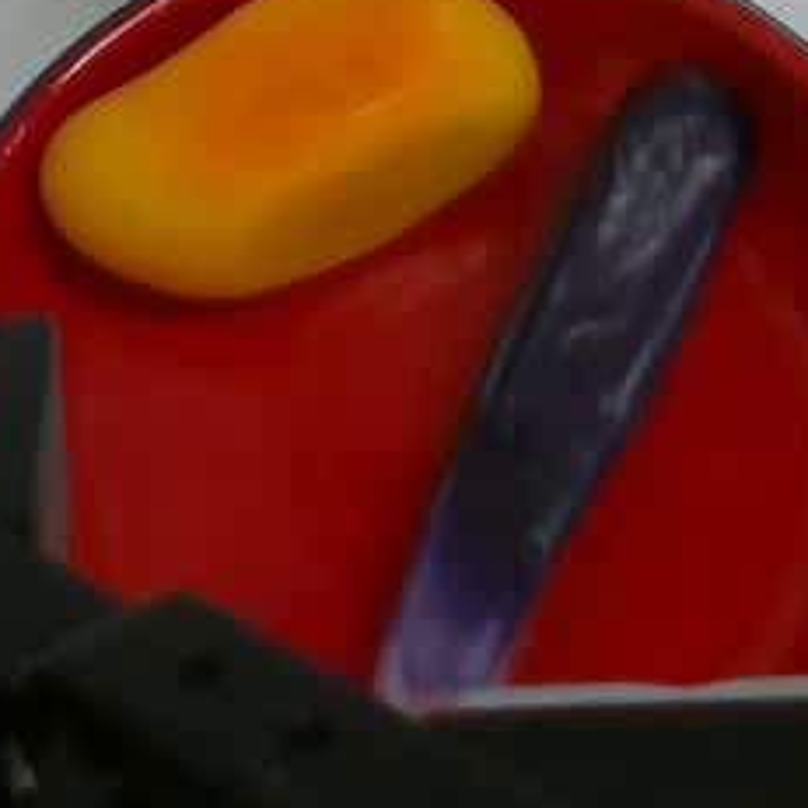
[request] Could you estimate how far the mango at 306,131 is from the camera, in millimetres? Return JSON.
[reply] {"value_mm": 489}
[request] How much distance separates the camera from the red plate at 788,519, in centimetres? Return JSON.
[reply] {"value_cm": 48.1}
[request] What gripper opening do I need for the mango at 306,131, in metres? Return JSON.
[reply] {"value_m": 0.065}
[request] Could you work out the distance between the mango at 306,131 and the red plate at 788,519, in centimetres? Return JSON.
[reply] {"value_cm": 14.0}
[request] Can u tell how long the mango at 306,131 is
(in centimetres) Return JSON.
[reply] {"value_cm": 11.3}
